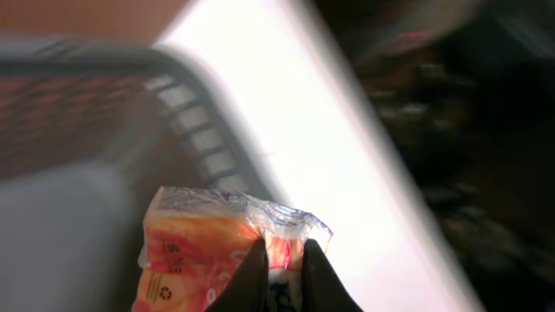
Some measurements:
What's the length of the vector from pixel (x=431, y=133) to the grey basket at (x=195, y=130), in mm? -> Roughly 2513 mm in a straight line.
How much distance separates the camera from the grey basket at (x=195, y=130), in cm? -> Around 39.1 cm.
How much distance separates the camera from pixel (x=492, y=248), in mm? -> Roughly 2381 mm from the viewpoint.
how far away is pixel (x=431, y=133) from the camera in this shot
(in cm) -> Close to 244.4 cm.
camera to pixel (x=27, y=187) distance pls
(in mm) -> Pixel (x=27, y=187) sits about 379 mm away.
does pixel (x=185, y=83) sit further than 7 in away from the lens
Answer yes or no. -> Yes.
